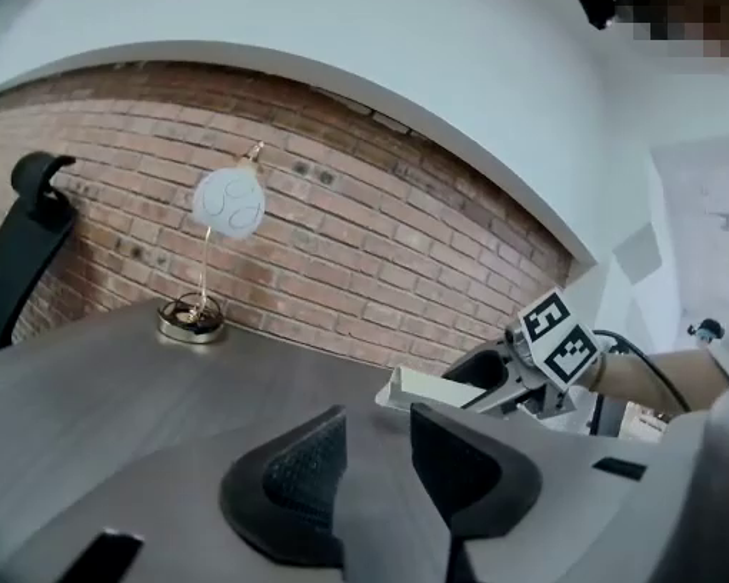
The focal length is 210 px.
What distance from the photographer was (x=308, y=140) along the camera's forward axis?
1.643ft

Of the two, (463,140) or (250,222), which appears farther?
(463,140)

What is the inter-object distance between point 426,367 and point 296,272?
1.605ft

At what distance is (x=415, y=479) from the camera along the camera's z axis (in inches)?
9.05

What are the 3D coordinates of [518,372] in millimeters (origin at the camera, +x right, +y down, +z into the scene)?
(175, 92, 201)

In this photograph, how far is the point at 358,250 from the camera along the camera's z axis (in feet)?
1.852

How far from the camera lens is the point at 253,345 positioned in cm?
46.6

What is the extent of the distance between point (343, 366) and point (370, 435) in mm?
239

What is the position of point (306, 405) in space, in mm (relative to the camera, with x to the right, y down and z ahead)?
(-100, 191, 332)

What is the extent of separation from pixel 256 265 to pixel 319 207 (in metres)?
0.216

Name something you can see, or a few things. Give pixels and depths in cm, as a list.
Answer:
- white block (429, 390): 22.7 cm

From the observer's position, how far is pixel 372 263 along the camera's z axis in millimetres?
575

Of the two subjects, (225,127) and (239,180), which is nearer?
(239,180)

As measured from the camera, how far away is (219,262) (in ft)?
1.653

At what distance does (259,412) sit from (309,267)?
0.362 m

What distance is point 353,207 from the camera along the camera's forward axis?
0.548m

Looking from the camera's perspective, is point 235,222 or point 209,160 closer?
point 235,222

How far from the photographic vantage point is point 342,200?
0.540 metres
